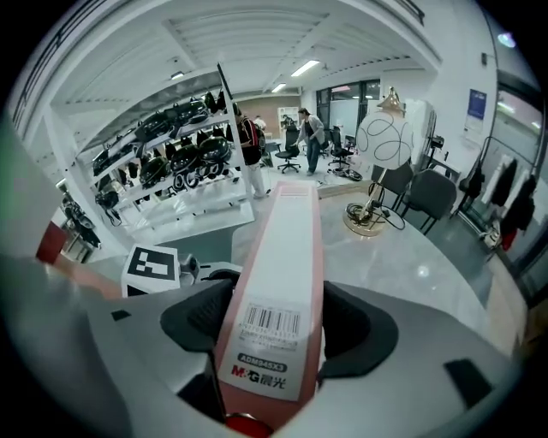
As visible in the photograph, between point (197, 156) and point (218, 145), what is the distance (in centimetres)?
24.5

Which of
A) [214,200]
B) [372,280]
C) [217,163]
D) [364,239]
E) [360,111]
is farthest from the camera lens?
[360,111]

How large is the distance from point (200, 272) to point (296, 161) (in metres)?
4.242

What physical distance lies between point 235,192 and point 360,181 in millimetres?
2686

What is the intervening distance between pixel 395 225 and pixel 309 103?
6.557 meters

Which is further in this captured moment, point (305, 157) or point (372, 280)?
point (305, 157)

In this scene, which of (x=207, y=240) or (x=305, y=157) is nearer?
(x=207, y=240)

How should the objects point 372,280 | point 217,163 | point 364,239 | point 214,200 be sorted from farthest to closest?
point 214,200 > point 217,163 > point 364,239 > point 372,280

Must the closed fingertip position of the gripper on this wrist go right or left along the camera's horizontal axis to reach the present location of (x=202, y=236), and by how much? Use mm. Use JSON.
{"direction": "left", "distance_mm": 940}

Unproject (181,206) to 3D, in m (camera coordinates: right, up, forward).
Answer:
(-1.200, 0.135, 1.409)

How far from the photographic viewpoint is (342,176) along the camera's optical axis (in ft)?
9.445

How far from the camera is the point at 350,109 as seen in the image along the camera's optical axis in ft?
10.165

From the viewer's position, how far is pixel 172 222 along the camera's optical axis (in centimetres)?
199.2

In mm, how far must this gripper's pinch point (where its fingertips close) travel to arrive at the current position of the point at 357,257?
330

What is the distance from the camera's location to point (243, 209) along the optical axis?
2096mm

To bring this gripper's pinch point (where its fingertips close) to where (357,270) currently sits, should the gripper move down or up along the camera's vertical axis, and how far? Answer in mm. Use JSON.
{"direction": "down", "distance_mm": 90}

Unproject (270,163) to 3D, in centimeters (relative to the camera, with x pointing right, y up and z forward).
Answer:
(-19.6, 166.5, 383.7)

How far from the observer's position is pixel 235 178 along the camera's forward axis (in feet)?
5.575

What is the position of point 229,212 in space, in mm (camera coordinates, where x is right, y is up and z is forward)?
(-764, 78, 2048)

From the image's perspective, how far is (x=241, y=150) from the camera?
3.478 ft

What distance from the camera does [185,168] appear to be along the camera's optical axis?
1.030 m

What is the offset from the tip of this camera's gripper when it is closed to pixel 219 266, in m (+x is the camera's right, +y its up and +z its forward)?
(-0.085, -0.027, 0.086)

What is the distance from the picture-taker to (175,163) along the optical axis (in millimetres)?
1002

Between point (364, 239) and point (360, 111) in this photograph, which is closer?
point (364, 239)

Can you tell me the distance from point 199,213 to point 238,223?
900 millimetres

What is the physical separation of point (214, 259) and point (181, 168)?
3.255 feet

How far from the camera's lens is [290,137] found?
10.567ft
